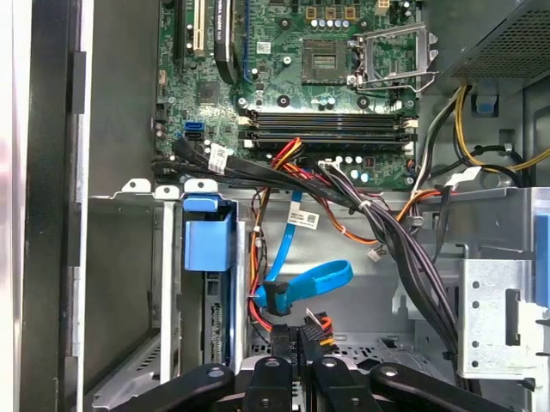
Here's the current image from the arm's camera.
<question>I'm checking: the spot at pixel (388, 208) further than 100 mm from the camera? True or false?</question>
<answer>true</answer>
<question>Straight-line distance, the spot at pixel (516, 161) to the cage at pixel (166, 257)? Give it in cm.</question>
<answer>about 32.9 cm</answer>
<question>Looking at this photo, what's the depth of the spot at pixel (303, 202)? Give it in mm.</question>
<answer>about 326 mm</answer>
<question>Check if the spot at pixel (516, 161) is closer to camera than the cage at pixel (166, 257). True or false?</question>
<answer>false</answer>
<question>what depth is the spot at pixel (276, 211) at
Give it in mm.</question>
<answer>about 329 mm</answer>
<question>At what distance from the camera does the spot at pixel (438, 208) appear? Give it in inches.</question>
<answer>about 10.5 in</answer>
